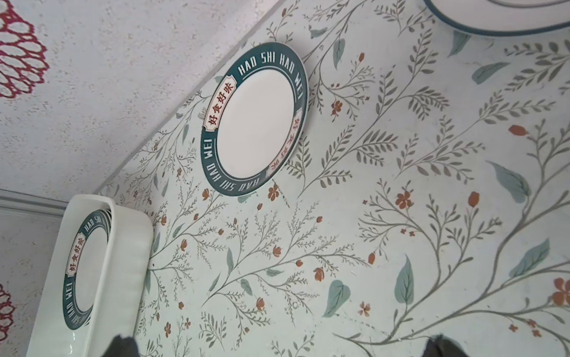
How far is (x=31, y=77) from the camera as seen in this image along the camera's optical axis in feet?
1.538

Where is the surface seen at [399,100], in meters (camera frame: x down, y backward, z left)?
(-0.063, -0.258, -0.099)

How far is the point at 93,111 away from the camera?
0.547 metres

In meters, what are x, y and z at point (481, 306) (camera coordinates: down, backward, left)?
(0.077, -0.187, -0.126)

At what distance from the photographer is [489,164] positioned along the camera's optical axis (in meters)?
0.204

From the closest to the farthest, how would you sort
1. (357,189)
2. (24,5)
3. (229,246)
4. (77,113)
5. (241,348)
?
(357,189) < (241,348) < (229,246) < (24,5) < (77,113)

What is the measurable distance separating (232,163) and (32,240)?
25.46 inches

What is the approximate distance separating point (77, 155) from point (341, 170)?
0.604 m

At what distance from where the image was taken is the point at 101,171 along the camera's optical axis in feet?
2.260

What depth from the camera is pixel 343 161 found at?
28.0cm

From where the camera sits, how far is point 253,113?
0.373m

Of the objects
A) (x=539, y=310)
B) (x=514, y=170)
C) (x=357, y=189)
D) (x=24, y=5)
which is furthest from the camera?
(x=24, y=5)

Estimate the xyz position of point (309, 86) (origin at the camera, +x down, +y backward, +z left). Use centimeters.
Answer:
(-9.5, -33.1, -2.8)

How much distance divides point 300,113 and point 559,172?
0.686 feet

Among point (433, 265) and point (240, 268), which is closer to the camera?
point (433, 265)

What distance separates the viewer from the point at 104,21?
1.395 feet

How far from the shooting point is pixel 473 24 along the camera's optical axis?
0.736 ft

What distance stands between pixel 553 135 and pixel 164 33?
48.0 cm

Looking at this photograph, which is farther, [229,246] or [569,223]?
[229,246]

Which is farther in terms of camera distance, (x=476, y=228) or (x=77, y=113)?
(x=77, y=113)

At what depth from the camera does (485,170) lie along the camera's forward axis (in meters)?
0.204

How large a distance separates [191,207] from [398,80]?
30.8cm

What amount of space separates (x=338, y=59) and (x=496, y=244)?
216 millimetres
